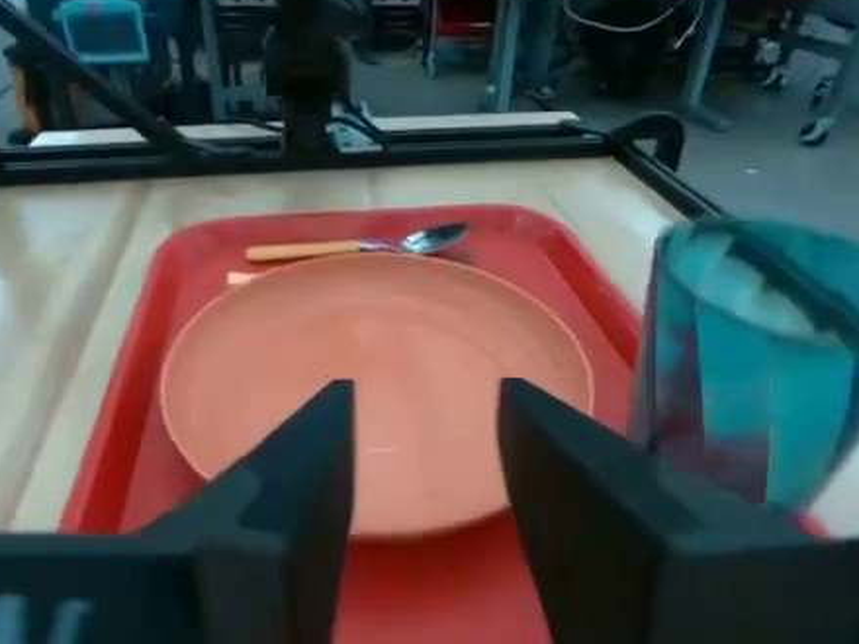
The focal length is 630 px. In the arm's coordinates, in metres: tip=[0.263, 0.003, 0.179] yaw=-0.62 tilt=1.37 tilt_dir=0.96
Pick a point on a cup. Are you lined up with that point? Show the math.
Cup: at (758, 435)
Where the gripper would land, going straight down: below the image
Error right in the image ~ 0.120 m
Error up in the image ~ 0.071 m
Image right, in the arm's axes = (cos(yaw), sin(yaw)) = (cos(-0.62), sin(-0.62)) = (0.814, -0.581)
Image up, in the arm's axes = (-sin(yaw), cos(yaw)) = (0.581, 0.814)
Move = error right * image right + error up * image up = 0.120 * (0.814, -0.581) + 0.071 * (0.581, 0.814) = (0.139, -0.012) m
New position = tip + move = (0.263, 0.003) + (0.139, -0.012) = (0.402, -0.009) m
Distance to move = sqrt(0.139**2 + (-0.012)**2) = 0.140 m
Lined up (within 0.02 m)? 0.140 >= 0.02, so no
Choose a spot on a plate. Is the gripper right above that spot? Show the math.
Plate: at (409, 323)
Where the gripper would land, going straight down: below the image
Error right in the image ~ 0.016 m
Error up in the image ~ 0.267 m
Image right, in the arm's axes = (cos(yaw), sin(yaw)) = (cos(-0.62), sin(-0.62)) = (0.814, -0.581)
Image up, in the arm's axes = (-sin(yaw), cos(yaw)) = (0.581, 0.814)
Move = error right * image right + error up * image up = 0.016 * (0.814, -0.581) + 0.267 * (0.581, 0.814) = (0.168, 0.208) m
New position = tip + move = (0.263, 0.003) + (0.168, 0.208) = (0.431, 0.211) m
Distance to move = sqrt(0.168**2 + 0.208**2) = 0.267 m
Lined up (within 0.02 m)? 0.267 >= 0.02, so no
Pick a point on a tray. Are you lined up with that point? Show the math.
Tray: at (441, 588)
Where the gripper would land, going straight down: below the image
Error right in the image ~ 0.020 m
Error up in the image ~ 0.087 m
Image right, in the arm's axes = (cos(yaw), sin(yaw)) = (cos(-0.62), sin(-0.62)) = (0.814, -0.581)
Image up, in the arm's axes = (-sin(yaw), cos(yaw)) = (0.581, 0.814)
Move = error right * image right + error up * image up = 0.020 * (0.814, -0.581) + 0.087 * (0.581, 0.814) = (0.067, 0.059) m
New position = tip + move = (0.263, 0.003) + (0.067, 0.059) = (0.330, 0.062) m
Distance to move = sqrt(0.067**2 + 0.059**2) = 0.089 m
Lined up (within 0.02 m)? 0.089 >= 0.02, so no
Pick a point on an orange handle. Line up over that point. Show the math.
Orange handle: at (267, 253)
Where the gripper would land, going straight down: below the image
Error right in the image ~ -0.095 m
Error up in the image ~ 0.374 m
Image right, in the arm's axes = (cos(yaw), sin(yaw)) = (cos(-0.62), sin(-0.62)) = (0.814, -0.581)
Image up, in the arm's axes = (-sin(yaw), cos(yaw)) = (0.581, 0.814)
Move = error right * image right + error up * image up = -0.095 * (0.814, -0.581) + 0.374 * (0.581, 0.814) = (0.140, 0.360) m
New position = tip + move = (0.263, 0.003) + (0.140, 0.360) = (0.403, 0.363) m
Distance to move = sqrt(0.140**2 + 0.360**2) = 0.386 m
Lined up to begin with (within 0.02 m)? 0.386 >= 0.02, so no
